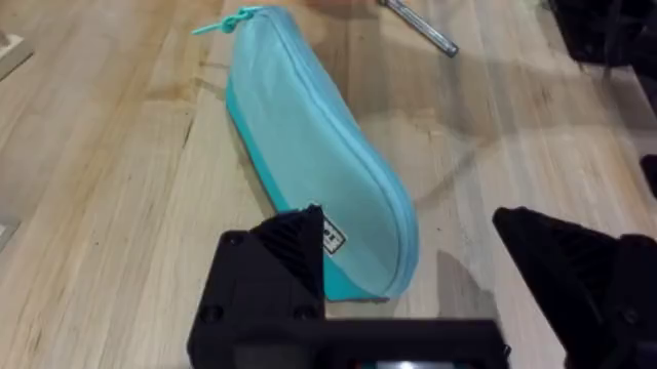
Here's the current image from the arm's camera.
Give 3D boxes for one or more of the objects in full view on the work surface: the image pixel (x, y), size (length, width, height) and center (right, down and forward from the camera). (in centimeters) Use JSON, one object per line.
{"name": "teal pencil case", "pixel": [305, 146], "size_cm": [24.4, 5.7, 9.6], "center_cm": [-2.4, -3.2, 26.5]}

